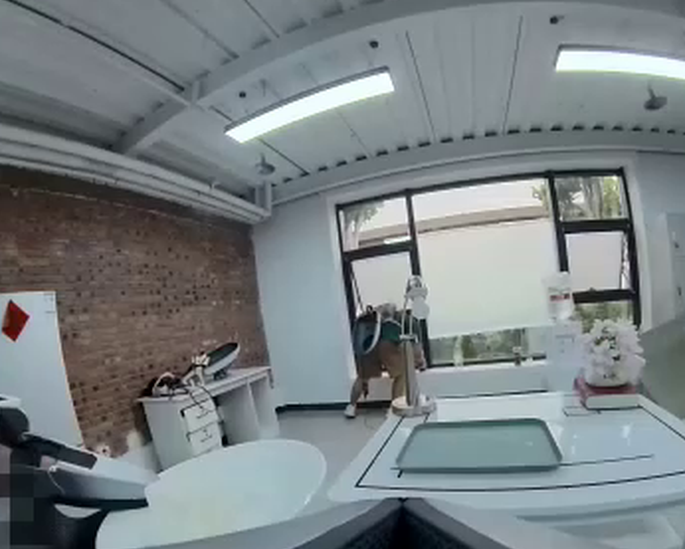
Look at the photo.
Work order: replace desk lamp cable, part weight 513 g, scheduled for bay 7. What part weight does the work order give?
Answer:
513 g
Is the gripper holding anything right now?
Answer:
Nothing that I can see
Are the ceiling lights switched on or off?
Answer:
The ceiling lights are switched on.
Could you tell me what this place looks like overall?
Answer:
It is a bright room with a brick wall on the left, a pale wall with a big dark-framed window, and a metal ceiling. A white table in front has a green tray, a lamp and white flowers on it, and a white desk with drawers stands by the brick wall. Someone is bending over near the window.
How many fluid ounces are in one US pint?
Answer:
16 fluid ounces
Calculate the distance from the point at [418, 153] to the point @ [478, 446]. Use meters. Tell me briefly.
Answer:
Around 3.34 m.
